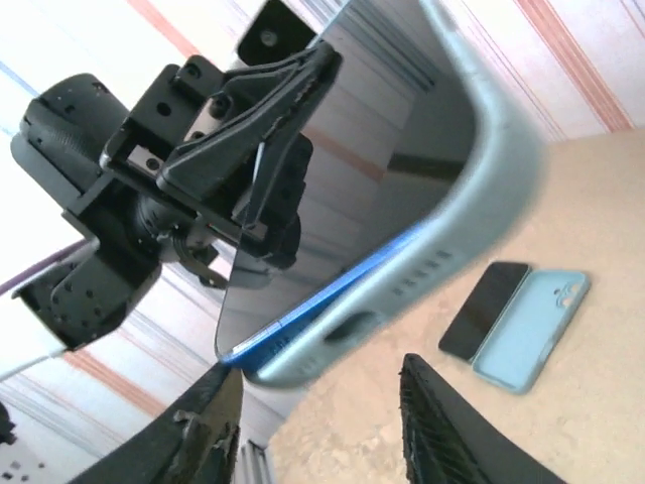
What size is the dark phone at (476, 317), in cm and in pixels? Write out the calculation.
Real size ≈ 14.6 cm
Edges: (452, 354), (513, 262)
Apparent size = √((513 − 452)² + (354 − 262)²) = 110 px
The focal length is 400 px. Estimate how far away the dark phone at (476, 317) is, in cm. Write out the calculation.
Depth = focal length × real size ÷ apparent size = 400 × 14.6 ÷ 110 = 53.1 cm
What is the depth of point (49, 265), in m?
0.270
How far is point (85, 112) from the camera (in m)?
0.240
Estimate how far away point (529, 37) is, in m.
0.537
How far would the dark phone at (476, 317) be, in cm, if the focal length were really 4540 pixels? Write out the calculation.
Depth = focal length × real size ÷ apparent size = 4540 × 14.6 ÷ 110 = 602.6 cm
